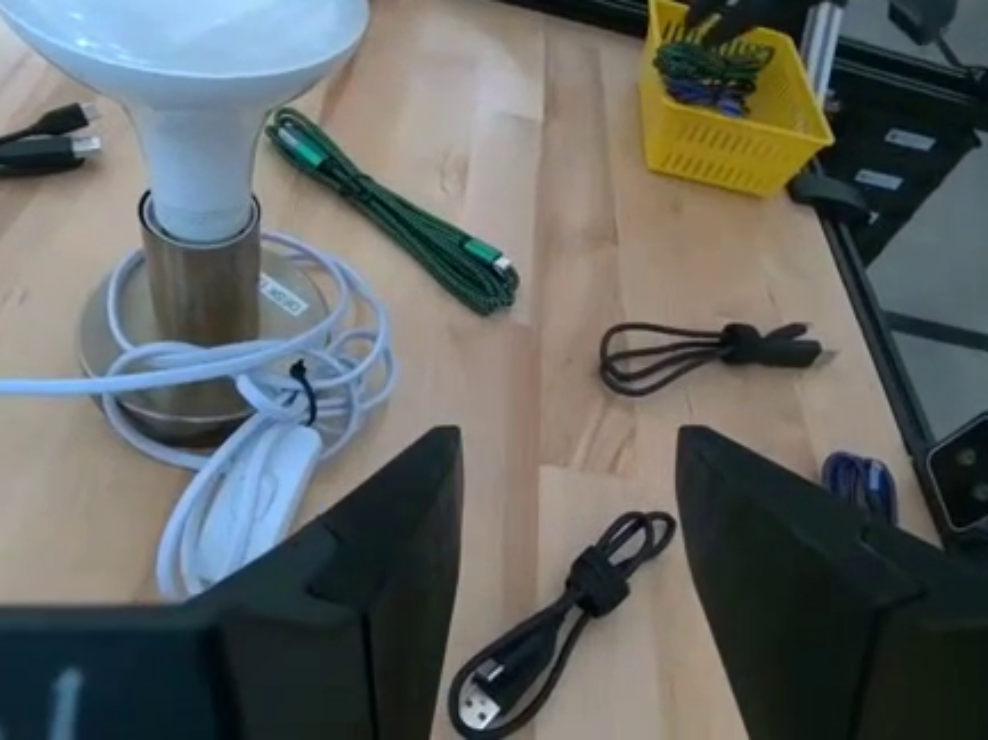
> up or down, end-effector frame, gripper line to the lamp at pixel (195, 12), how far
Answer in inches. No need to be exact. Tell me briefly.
Should be 3 in up.
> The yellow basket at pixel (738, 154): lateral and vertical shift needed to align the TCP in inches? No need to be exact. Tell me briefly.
Approximately 5 in right and 0 in up.
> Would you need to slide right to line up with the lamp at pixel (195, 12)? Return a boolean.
False
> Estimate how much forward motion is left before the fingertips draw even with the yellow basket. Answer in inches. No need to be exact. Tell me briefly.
Close to 15 in.
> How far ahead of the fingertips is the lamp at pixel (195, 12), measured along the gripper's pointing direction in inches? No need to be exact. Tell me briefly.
Around 4 in forward.
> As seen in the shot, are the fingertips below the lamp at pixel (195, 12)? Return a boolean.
True.
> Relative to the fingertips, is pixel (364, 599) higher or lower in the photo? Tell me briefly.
In the photo, pixel (364, 599) appears lower than the fingertips.
